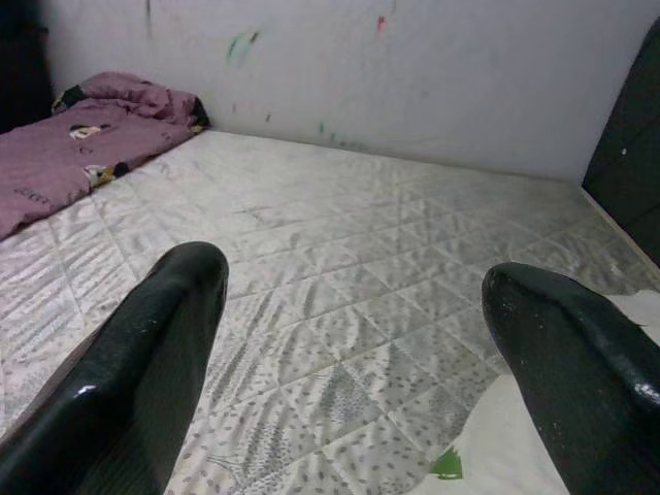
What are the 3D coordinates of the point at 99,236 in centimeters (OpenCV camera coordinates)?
(-44.1, -1.9, 79.9)

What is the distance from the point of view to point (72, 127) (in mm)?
1213

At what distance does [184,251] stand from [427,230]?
34.52 inches

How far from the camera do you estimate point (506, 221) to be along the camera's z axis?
101.3 cm

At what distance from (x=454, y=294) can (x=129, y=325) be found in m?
0.72

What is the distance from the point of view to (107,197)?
0.93m

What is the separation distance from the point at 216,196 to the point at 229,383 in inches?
21.82

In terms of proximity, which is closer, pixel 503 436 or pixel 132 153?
pixel 503 436

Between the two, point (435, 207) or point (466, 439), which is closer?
point (466, 439)

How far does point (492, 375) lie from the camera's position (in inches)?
23.04

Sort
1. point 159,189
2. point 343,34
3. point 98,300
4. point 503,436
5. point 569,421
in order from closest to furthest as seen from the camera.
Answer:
point 569,421
point 503,436
point 98,300
point 159,189
point 343,34

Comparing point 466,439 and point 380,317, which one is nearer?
point 466,439

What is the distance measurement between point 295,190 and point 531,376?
989 millimetres

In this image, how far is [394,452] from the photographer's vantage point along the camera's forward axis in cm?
47.1

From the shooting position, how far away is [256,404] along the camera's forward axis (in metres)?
0.51

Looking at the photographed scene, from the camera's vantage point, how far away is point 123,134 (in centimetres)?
119.1

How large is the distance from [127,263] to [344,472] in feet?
1.67

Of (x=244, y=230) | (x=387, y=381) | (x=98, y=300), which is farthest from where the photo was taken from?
(x=244, y=230)

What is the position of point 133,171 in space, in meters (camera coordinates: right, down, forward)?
(-0.502, -0.189, 1.066)

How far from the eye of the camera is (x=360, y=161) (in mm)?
1266

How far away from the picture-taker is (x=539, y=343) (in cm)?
7.9

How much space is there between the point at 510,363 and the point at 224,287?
69 millimetres

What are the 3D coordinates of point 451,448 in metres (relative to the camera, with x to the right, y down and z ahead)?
(0.106, 0.181, 0.377)
